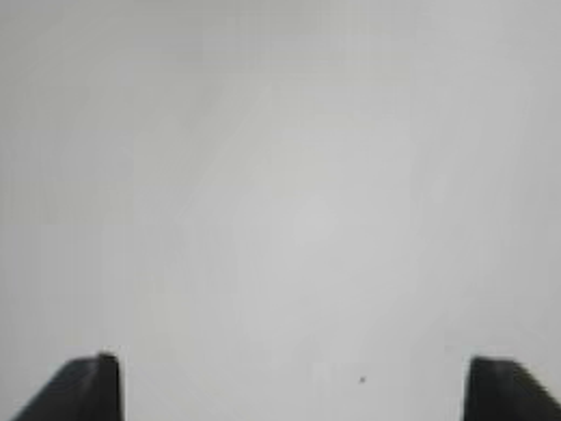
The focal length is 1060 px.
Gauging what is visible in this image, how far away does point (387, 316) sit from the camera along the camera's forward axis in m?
0.302

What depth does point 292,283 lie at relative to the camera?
11.68 inches

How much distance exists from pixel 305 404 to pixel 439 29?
0.114 m

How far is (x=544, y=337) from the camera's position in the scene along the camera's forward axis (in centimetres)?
30.7

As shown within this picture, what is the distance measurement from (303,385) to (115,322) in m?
0.057

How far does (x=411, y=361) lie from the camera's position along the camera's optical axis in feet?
1.007

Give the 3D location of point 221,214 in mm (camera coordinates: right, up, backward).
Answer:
(-16, -1, -288)

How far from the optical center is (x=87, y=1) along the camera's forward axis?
26.6cm

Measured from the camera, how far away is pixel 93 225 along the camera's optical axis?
0.287 meters

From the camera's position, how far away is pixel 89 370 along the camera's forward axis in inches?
4.43

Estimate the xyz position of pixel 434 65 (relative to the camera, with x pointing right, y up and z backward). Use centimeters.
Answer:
(4.0, 3.8, -27.7)

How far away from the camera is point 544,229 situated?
11.62 inches

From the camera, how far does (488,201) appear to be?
291mm

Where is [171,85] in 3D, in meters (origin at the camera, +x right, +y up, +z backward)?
(-0.028, 0.033, -0.275)

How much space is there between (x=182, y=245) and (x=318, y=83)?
0.058 m

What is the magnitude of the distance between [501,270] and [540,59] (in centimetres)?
6.1

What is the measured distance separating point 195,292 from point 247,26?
0.249ft
